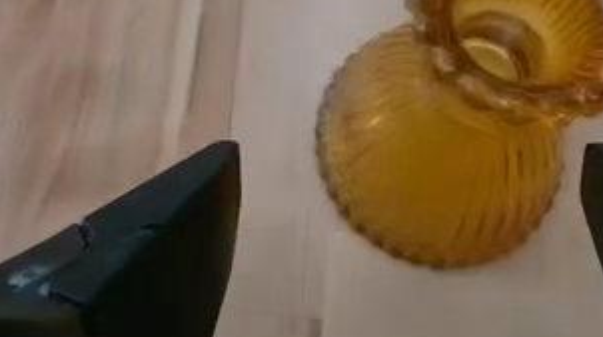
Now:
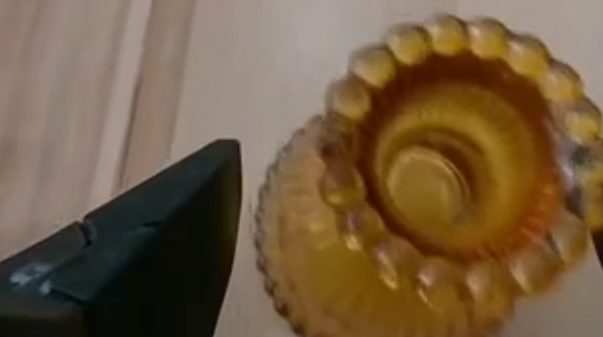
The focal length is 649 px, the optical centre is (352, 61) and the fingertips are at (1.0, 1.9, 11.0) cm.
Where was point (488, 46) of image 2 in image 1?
out of view
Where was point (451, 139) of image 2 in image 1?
[505, 24]
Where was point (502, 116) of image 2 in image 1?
out of view
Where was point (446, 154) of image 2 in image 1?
[500, 42]
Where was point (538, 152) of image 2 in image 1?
[588, 10]
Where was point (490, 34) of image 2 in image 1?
out of view
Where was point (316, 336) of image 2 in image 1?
[375, 233]
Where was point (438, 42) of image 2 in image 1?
out of view
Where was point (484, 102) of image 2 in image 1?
out of view
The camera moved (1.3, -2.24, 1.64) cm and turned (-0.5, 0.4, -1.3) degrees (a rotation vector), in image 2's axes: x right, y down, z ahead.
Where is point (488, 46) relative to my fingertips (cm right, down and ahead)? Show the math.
In image 1: out of view, so can't triangulate
Estimated depth ≈ 9.0 cm
Right of the camera = (x - centre x) * depth / focal length = (488 - 352) * 9.0 / 649 = 1.9 cm
Down from the camera = (y - centre y) * depth / focal length = (46 - 61) * 9.0 / 649 = -0.2 cm
Offset = (right, down, depth) - fingertips = (1.9, -0.2, 9.0) - (1.0, 1.9, 11.0) = (0.9, -2.1, -2.0) cm
Is that point where the fingertips would close? no
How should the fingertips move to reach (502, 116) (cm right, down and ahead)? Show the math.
In image 1: out of view, so can't triangulate
Estimated depth ≈ 9.4 cm
Right of the camera = (x - centre x) * depth / focal length = (502 - 352) * 9.4 / 649 = 2.2 cm
Down from the camera = (y - centre y) * depth / focal length = (116 - 61) * 9.4 / 649 = 0.8 cm
Offset = (right, down, depth) - fingertips = (2.2, 0.8, 9.4) - (1.0, 1.9, 11.0) = (1.2, -1.1, -1.6) cm
Is that point where the fingertips would close? maybe
